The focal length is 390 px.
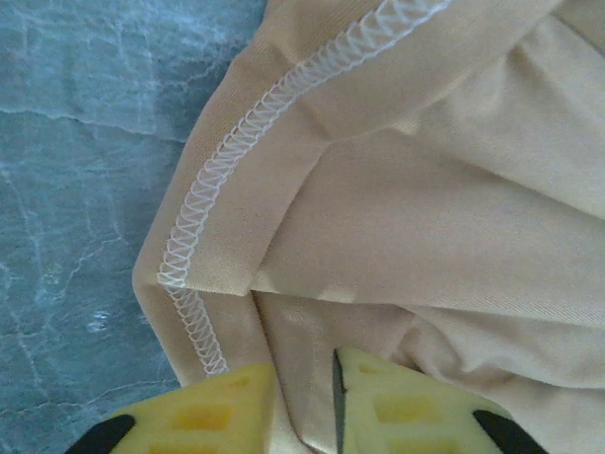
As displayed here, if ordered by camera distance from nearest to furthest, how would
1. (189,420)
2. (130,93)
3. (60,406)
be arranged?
(189,420) < (130,93) < (60,406)

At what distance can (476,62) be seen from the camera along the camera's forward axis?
0.080 meters

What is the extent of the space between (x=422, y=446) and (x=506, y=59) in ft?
0.263

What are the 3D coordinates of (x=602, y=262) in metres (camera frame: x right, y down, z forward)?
(0.076, 0.009, 0.098)

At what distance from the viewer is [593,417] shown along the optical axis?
12.1cm

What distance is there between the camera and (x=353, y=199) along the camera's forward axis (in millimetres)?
90

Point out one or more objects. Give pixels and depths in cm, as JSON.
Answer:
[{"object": "inside-out t-shirt", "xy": [431, 235], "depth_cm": 9.3}]

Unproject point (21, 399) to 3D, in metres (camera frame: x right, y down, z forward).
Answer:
(-0.075, 0.046, 0.102)

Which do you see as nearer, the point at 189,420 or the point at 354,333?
the point at 189,420

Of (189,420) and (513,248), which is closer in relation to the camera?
(189,420)

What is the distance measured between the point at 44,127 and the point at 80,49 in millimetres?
19

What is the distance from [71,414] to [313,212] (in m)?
0.088

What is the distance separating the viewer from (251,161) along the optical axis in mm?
82

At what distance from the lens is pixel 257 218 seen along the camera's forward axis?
0.084 metres

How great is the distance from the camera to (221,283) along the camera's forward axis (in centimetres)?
8.6

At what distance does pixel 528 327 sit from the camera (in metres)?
0.107

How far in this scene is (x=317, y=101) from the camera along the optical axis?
0.079m

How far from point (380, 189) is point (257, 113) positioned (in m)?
0.033
